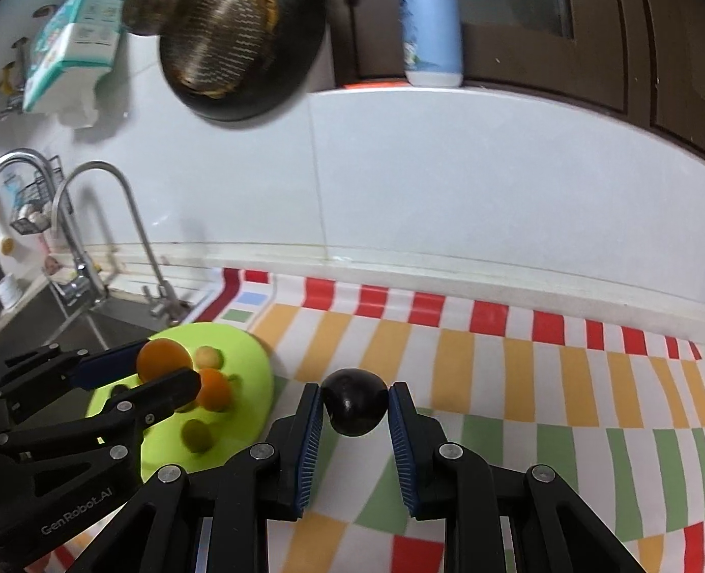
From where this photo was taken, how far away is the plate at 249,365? Around 28.9 cm.
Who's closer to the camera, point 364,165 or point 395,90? Point 395,90.
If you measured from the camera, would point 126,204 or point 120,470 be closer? Point 120,470.
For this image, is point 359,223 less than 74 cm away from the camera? Yes.
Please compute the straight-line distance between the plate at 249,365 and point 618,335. Around 43.1 cm.
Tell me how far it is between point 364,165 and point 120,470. Around 32.4 cm.
